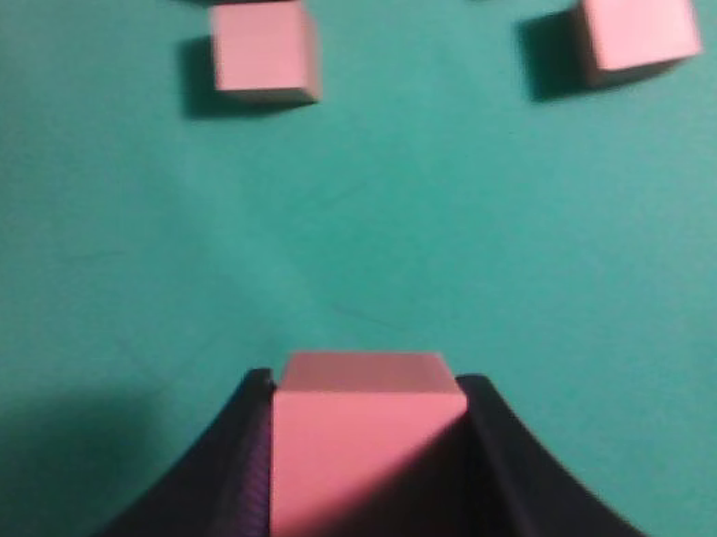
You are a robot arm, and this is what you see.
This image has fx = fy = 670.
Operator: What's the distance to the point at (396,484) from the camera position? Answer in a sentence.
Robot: Relative to the camera, the point at (396,484) sits at a depth of 0.106 m.
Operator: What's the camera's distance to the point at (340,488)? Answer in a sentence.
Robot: The scene depth at the point at (340,488) is 0.105 m.
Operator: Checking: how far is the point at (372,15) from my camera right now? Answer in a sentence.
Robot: The photo places the point at (372,15) at a depth of 0.249 m.
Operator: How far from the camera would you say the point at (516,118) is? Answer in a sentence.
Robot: The camera is separated from the point at (516,118) by 0.245 m.
